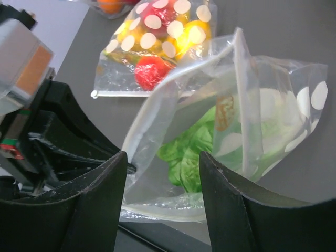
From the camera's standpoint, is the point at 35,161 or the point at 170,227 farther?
the point at 170,227

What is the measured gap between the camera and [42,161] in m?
0.168

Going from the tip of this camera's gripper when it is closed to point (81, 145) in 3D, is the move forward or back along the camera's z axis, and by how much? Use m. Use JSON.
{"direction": "forward", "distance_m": 0.029}

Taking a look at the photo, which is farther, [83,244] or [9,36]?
[9,36]

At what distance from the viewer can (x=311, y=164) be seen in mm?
255

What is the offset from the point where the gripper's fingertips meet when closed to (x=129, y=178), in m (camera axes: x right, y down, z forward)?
(-0.041, 0.038, 0.087)

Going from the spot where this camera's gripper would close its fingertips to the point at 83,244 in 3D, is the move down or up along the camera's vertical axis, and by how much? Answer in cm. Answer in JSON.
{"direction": "down", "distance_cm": 2.1}

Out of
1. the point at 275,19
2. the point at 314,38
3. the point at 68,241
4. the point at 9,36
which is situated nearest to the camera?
the point at 68,241

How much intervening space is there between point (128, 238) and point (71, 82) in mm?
479

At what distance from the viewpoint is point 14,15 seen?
103mm

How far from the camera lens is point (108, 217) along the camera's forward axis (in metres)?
0.099

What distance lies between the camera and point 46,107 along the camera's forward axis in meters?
0.156

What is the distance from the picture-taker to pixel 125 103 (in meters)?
0.465

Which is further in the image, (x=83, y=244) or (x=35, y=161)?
(x=35, y=161)

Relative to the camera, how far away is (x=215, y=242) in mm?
101

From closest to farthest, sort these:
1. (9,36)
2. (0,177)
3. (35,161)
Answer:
(9,36), (35,161), (0,177)

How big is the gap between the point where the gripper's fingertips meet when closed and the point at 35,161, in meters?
0.100

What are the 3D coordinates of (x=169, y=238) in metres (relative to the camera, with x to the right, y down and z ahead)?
(0.003, 0.169, 0.311)

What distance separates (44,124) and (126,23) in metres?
0.323

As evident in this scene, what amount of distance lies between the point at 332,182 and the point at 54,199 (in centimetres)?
29.1

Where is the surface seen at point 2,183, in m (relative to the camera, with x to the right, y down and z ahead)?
(-0.311, 0.105, 0.382)

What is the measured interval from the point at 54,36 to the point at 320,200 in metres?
0.867

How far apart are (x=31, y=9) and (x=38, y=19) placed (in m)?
0.031

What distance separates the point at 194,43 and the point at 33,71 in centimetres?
29.0

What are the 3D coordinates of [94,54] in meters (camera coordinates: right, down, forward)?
(-0.218, -0.219, 0.609)

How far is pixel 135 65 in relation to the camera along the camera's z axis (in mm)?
370

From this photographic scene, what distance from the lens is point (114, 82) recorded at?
408 millimetres
